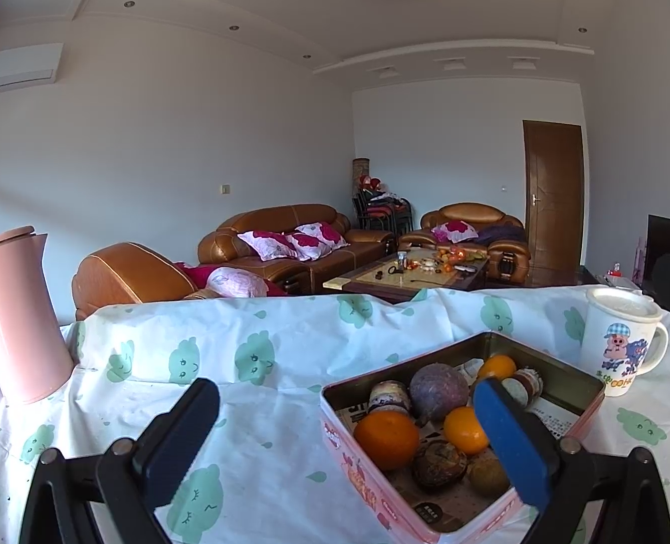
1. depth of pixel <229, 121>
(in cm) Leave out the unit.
270
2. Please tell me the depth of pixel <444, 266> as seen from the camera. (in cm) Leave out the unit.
198
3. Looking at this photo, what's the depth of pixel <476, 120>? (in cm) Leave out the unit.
364
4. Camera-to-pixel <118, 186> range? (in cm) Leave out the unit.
188
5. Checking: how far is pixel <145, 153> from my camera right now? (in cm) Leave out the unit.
203
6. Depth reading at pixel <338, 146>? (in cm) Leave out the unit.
427
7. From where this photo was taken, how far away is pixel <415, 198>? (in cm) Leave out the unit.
434
